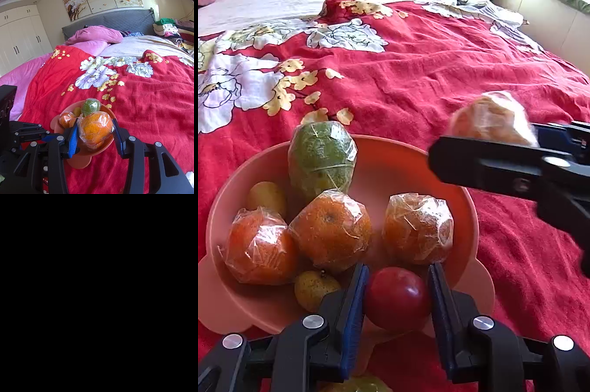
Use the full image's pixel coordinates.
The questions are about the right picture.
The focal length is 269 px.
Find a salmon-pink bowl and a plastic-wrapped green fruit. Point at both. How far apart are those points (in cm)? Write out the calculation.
Salmon-pink bowl: at (231, 200), depth ≈ 14.2 cm
Plastic-wrapped green fruit: at (321, 161), depth ≈ 14.0 cm
Difference in the image plane ≈ 6.3 cm
Depth difference = 14.2 - 14.0 = 0.2 cm
Straight-line distance = sqrt(difference in the image plane^2 + depth difference^2) = sqrt(6.3^2 + 0.2^2) = 6.3 cm
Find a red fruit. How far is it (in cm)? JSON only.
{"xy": [397, 300], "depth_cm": 10.1}
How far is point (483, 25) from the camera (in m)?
0.421
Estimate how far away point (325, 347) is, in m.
0.072
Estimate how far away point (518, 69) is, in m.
0.296
